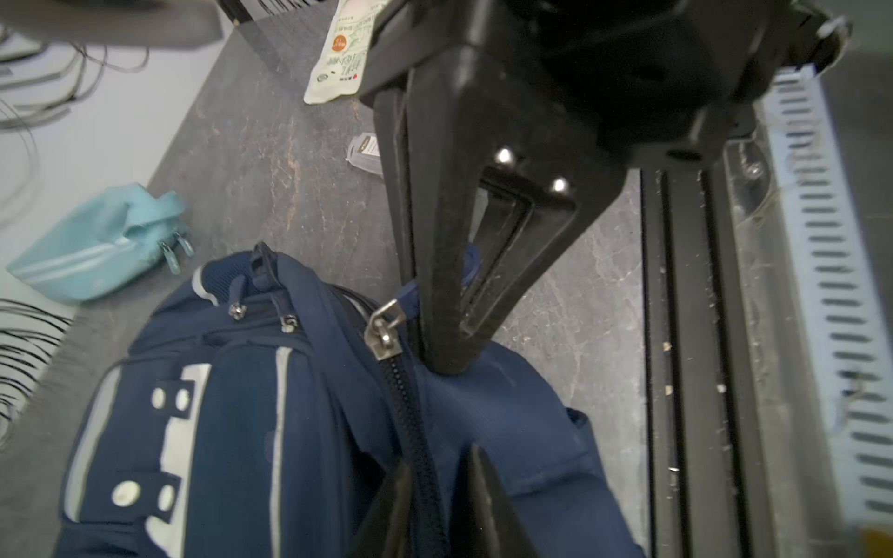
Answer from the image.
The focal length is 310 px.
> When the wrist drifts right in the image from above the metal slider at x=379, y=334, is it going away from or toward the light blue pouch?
away from
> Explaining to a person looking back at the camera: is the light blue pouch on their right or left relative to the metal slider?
right
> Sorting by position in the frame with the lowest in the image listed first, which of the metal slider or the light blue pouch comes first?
the metal slider
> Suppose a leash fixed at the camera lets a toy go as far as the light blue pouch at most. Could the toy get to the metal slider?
yes
